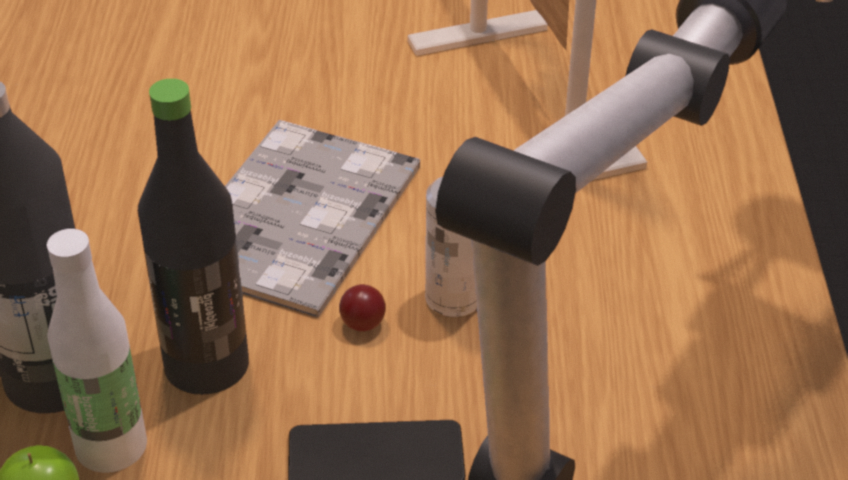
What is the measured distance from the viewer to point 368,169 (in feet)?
4.874

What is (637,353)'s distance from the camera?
1315mm

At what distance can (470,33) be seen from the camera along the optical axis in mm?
1663

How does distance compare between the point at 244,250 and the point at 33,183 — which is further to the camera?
the point at 244,250

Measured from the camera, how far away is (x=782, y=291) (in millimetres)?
1375

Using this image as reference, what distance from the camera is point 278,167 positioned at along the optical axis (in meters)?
1.487

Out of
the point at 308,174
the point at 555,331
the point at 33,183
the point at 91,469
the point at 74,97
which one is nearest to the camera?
the point at 33,183

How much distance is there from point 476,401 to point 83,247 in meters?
0.380

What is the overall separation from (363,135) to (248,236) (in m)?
0.201

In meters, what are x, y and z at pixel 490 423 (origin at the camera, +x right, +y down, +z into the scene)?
(0.044, 0.122, 0.974)

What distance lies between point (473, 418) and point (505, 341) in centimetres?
38.6

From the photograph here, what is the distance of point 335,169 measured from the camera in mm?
1485

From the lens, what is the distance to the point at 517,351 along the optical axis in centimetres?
89.1

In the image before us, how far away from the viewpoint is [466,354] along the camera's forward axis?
1313mm

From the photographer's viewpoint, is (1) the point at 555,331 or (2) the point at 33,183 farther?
(1) the point at 555,331

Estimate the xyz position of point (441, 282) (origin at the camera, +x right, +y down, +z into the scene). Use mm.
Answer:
(16, 38, 1315)

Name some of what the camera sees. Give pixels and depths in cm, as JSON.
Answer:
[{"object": "bottle", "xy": [93, 361], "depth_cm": 112.3}]

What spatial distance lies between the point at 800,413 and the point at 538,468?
35.6 cm
